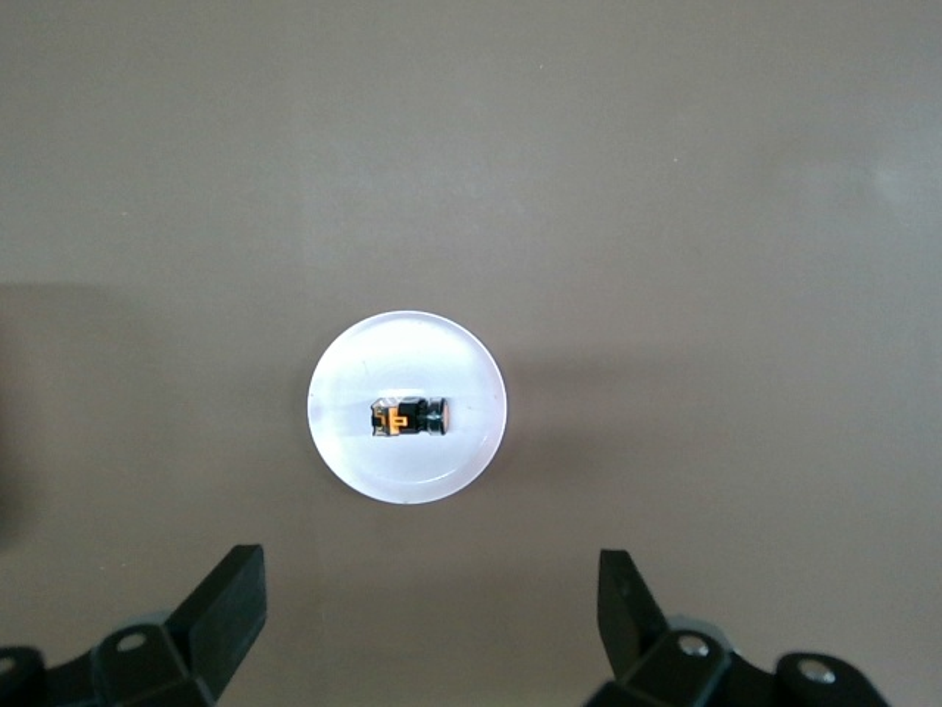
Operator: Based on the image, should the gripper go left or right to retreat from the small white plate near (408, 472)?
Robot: Right.
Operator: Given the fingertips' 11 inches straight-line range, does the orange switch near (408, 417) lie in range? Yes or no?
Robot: No.
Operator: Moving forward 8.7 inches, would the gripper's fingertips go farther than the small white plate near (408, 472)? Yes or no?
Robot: No.
